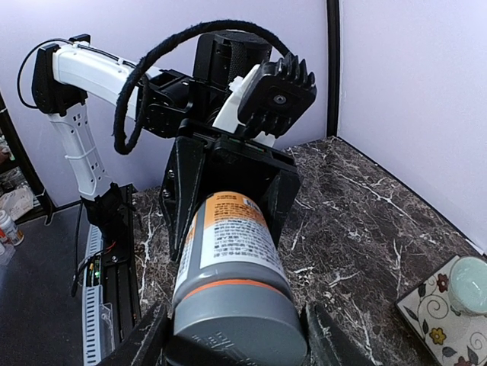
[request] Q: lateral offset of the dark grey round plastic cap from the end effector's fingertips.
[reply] Just about 0.3 cm to the right.
